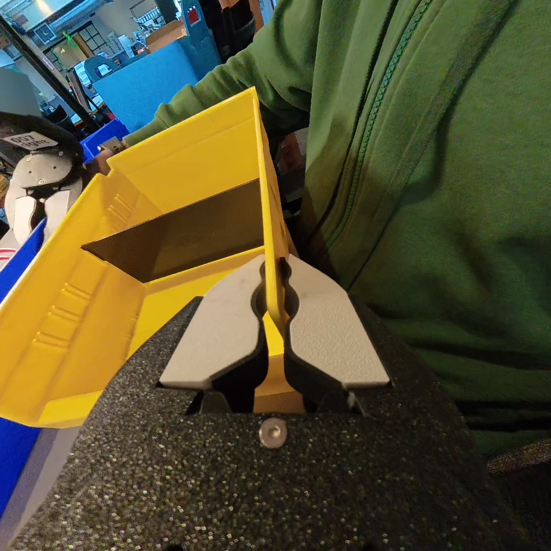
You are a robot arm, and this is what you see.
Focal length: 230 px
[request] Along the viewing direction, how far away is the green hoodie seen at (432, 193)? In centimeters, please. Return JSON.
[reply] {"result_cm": 14.1}
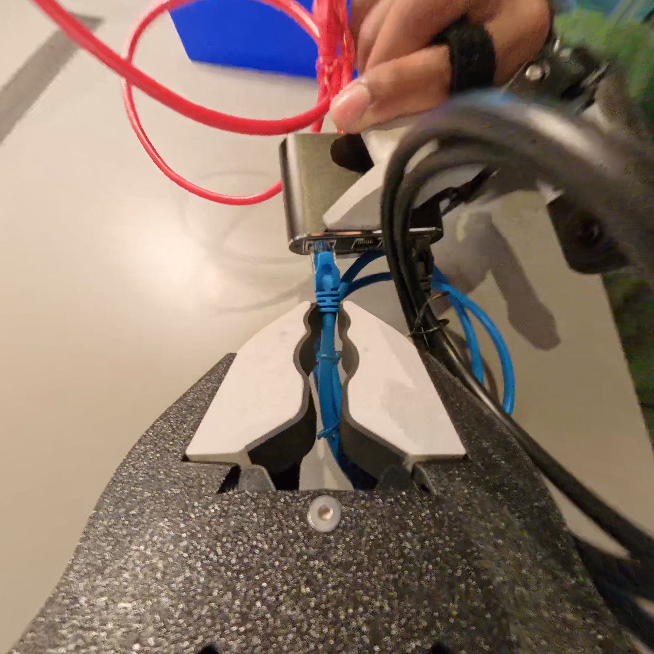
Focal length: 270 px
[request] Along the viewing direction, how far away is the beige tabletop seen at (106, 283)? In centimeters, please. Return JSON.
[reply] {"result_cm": 21.7}
